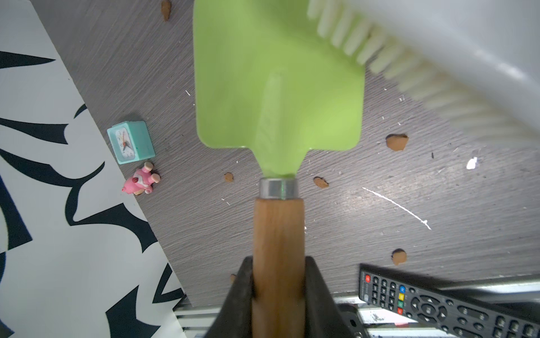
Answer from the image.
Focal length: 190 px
The depth at the soil at (x=396, y=142) is 19.1 cm.
The estimated depth of the hand trowel at (x=277, y=87) from the camera is 7.1 cm.
From where the picture was taken, pixel (x=53, y=251) is about 31.5 cm away.
The straight-line distance between the hand trowel at (x=277, y=87) and the soil at (x=396, y=142) is 17.1 cm.
The depth at pixel (x=237, y=34) is 6.9 cm.
